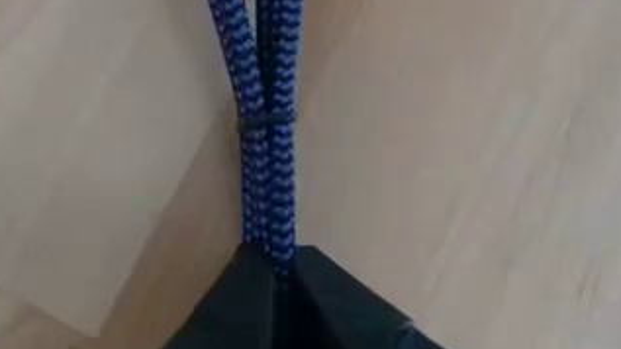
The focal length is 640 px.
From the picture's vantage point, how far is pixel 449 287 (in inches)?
4.56

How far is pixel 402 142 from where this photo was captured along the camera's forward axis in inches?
4.57

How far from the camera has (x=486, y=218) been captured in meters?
0.12

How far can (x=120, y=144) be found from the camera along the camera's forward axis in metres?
0.10

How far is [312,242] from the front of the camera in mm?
109

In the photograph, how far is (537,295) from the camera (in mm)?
121

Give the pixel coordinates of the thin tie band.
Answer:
(267, 204)

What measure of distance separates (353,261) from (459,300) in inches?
0.81

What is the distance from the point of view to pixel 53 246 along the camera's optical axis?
0.314 ft

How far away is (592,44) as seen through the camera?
0.13 metres

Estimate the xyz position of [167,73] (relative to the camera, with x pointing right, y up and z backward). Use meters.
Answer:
(-0.024, 0.017, -0.104)

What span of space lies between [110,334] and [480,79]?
8.0cm

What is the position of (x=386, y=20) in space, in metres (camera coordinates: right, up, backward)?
(0.013, 0.028, -0.118)

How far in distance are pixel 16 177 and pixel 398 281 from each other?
0.07 m

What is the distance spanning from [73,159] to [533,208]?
0.08m
